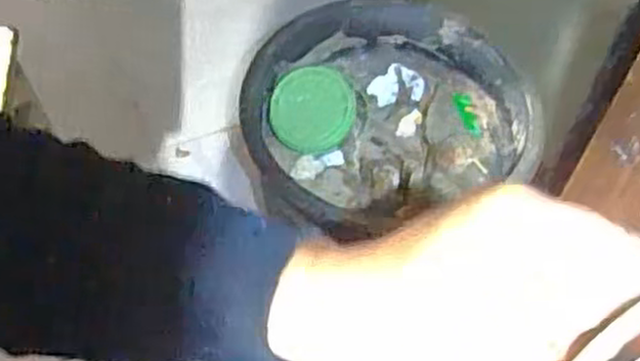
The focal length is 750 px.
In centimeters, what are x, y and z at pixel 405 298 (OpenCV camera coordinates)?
(3.3, 4.5, 28.4)

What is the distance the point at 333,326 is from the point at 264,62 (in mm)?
674

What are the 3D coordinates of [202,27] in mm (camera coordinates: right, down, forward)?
(-242, -316, 1601)

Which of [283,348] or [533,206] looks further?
[283,348]

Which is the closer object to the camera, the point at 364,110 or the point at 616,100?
the point at 616,100

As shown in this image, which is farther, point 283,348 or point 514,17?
point 514,17

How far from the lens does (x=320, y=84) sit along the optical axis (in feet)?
2.86

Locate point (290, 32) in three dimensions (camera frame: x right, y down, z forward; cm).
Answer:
(-3.6, -18.3, 95.1)

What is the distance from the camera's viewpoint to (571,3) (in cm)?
169.1

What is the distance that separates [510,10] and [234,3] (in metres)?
0.63

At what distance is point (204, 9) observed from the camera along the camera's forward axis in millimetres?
1609

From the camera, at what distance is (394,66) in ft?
3.08

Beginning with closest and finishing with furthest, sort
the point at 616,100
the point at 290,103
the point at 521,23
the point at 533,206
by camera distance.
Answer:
1. the point at 533,206
2. the point at 616,100
3. the point at 290,103
4. the point at 521,23

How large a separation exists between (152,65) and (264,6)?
0.27 m

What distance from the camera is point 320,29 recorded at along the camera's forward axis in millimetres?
952

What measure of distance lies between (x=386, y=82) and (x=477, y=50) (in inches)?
4.94

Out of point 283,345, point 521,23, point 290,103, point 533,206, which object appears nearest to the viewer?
point 533,206

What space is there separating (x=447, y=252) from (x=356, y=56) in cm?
72.9

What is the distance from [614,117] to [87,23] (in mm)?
1280

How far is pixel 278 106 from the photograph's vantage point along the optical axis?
86.3 cm

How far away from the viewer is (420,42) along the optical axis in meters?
0.96

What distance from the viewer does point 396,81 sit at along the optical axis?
94.1 centimetres

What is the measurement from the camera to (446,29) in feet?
3.12
